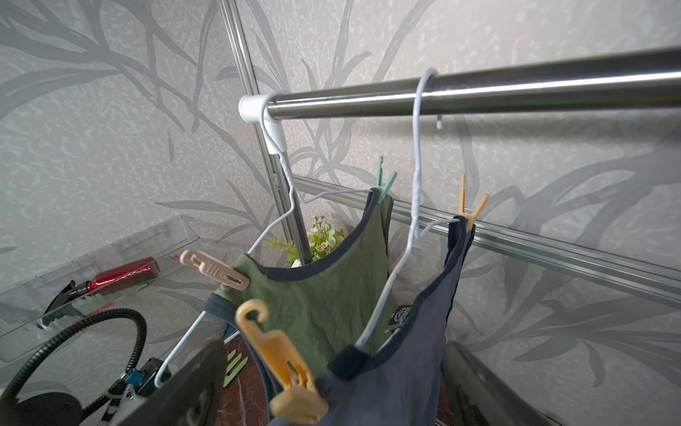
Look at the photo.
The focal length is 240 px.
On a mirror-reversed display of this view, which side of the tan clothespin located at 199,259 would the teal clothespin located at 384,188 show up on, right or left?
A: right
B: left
B
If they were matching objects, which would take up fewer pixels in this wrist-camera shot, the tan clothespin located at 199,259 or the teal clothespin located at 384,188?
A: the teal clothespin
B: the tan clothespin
A
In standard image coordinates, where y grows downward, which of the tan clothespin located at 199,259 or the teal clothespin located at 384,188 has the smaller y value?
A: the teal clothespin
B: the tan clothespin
A
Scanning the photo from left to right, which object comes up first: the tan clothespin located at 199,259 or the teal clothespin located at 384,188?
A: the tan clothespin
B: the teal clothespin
A
